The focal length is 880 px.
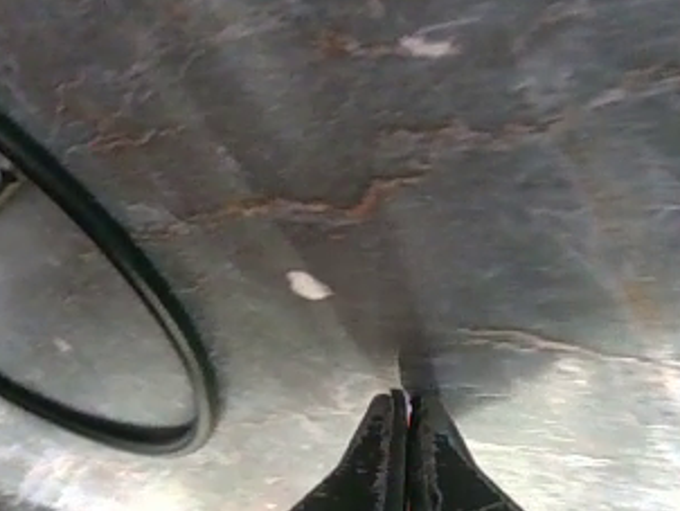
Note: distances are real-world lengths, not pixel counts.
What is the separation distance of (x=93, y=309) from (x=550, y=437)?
10.0cm

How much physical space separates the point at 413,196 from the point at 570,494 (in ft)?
0.22

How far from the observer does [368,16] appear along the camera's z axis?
3.68 inches

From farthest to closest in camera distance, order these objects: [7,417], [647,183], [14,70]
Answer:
[7,417]
[14,70]
[647,183]

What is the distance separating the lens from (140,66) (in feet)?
0.39

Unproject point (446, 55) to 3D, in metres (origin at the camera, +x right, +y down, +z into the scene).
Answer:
(0.011, -0.021, 0.092)

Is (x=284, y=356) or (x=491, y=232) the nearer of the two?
(x=491, y=232)

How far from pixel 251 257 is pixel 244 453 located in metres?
0.08

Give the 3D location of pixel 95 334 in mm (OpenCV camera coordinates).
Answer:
(-53, 18, 197)

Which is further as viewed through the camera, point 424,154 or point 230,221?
point 230,221

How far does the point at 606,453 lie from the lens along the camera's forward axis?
131 mm

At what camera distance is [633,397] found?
0.12 meters

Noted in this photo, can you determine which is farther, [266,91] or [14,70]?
[14,70]

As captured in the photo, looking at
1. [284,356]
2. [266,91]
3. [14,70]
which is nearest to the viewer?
[266,91]

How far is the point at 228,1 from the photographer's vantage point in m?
0.10

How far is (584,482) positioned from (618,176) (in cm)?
6.8

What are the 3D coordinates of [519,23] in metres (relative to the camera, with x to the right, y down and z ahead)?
(0.017, -0.022, 0.084)

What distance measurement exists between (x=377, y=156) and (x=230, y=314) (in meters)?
0.06

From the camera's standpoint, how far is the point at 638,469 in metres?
0.13

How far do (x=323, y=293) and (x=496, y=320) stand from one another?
0.099 feet

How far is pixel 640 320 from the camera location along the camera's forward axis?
0.10 m

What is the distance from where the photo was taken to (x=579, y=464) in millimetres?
137

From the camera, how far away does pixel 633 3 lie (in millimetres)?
77
